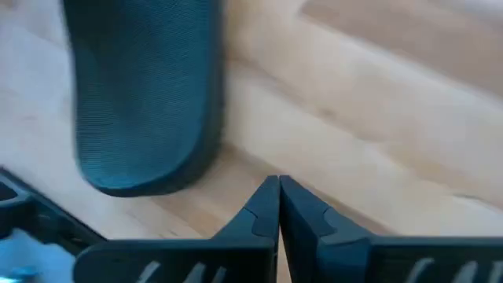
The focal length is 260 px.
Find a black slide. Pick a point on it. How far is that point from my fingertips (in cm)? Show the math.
Where the fingertips would meet: pixel (280, 186), depth ≈ 10.9 cm
Black slide: pixel (145, 42), depth ≈ 14.3 cm
Ahead = object depth − fingertip depth = 14.3 − 10.9 = 3.4 cm
Right of the fingertips ≈ -7.3 cm
Down from the fingertips ≈ -7.5 cm
Total distance = √(ahead² + right² + down²) = √(3.4² + (-7.3)² + (-7.5)²) = 11.0 cm
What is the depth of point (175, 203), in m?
0.16
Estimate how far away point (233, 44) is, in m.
0.16
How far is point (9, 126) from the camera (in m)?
0.18
